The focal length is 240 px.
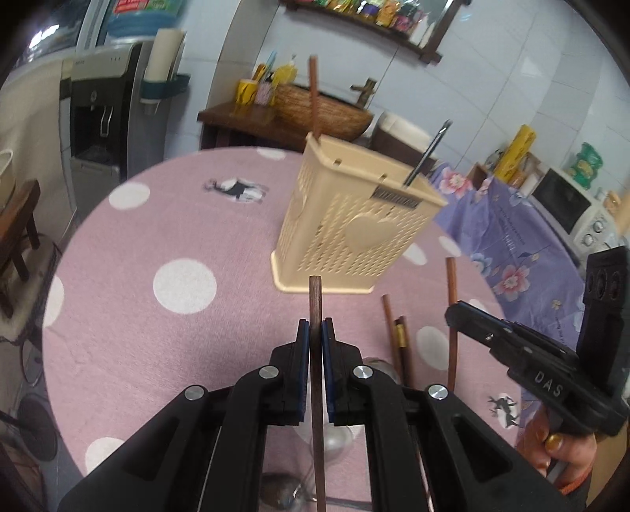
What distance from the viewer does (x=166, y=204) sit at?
0.29m

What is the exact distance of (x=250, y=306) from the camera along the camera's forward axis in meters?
0.24

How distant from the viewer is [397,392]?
0.221ft

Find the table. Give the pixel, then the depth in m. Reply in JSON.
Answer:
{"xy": [130, 327], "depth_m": 0.167}

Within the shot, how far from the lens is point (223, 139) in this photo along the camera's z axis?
705mm

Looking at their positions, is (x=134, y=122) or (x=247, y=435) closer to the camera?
(x=247, y=435)

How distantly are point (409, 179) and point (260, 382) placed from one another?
0.25 m

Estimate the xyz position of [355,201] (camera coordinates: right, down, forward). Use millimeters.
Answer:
(32, -50, 188)

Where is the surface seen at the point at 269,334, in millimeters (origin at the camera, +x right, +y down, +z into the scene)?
(-44, 67, 223)

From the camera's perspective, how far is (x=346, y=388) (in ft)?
0.25

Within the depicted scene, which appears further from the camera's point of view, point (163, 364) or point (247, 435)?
point (163, 364)

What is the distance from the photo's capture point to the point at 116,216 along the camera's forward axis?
0.24 m

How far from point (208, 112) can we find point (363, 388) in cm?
85.4

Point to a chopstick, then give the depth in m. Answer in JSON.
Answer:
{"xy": [315, 354], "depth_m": 0.113}

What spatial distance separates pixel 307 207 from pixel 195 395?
15.8 cm

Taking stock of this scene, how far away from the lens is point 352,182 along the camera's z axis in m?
0.17

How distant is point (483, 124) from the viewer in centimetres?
89.3

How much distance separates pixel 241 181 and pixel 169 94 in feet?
1.57

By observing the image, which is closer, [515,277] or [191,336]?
[191,336]
